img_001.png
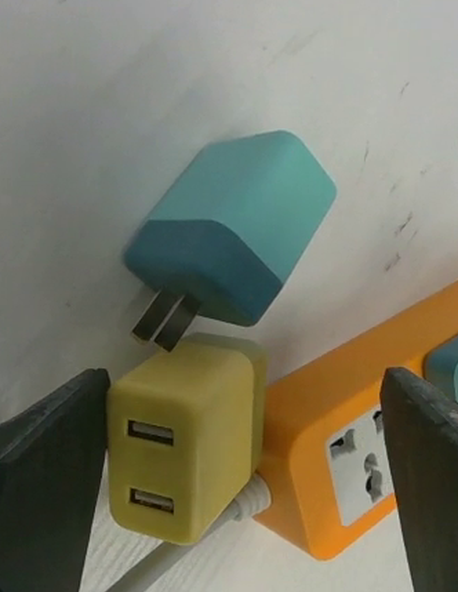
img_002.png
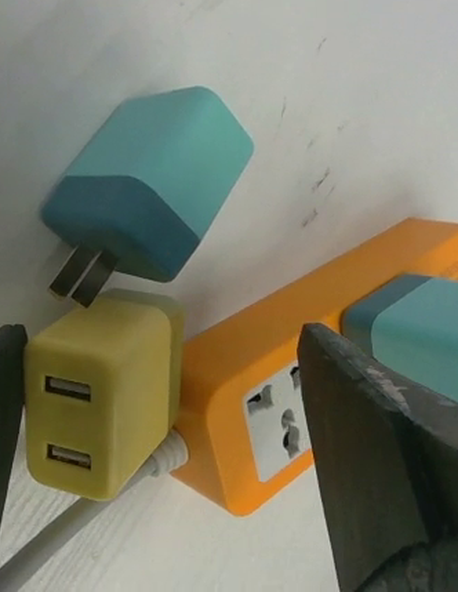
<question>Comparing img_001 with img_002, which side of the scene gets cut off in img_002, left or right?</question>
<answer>Left</answer>
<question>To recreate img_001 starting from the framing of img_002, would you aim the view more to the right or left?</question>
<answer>Left</answer>
